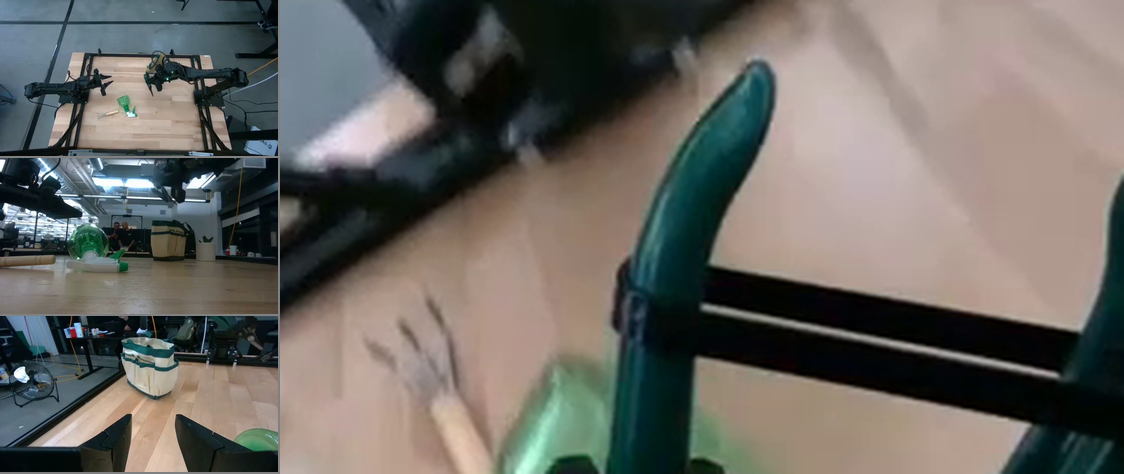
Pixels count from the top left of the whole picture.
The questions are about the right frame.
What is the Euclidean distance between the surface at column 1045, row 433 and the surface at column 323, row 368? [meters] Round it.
0.53 m

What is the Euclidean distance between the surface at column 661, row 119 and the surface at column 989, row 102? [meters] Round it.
0.18 m

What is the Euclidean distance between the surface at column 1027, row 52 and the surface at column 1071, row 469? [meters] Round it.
0.39 m

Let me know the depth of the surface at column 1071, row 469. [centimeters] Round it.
10 cm

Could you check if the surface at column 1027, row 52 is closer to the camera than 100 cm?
Yes

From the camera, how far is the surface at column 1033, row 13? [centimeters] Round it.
48 cm

